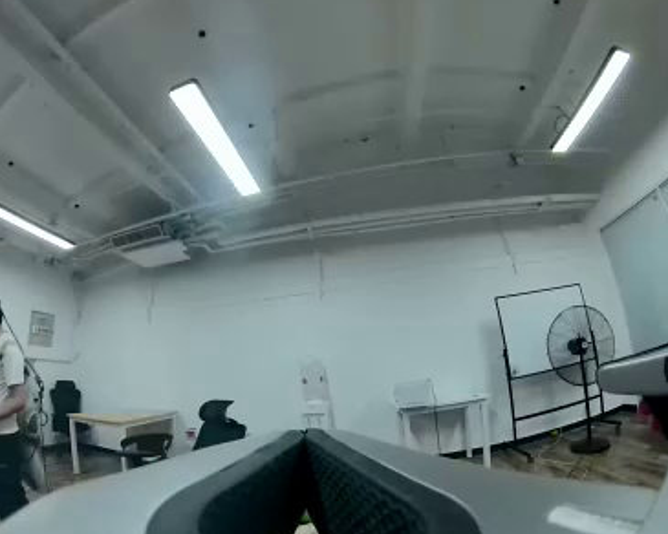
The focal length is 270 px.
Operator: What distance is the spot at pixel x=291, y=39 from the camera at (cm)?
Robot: 195.9
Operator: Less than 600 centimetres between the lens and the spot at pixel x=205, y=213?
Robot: yes
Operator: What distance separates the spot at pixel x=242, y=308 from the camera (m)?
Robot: 3.316
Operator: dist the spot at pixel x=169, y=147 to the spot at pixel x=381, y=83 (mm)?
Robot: 2297
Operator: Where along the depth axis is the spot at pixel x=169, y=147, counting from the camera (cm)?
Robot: 257.4
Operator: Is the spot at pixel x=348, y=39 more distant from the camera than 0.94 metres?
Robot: yes
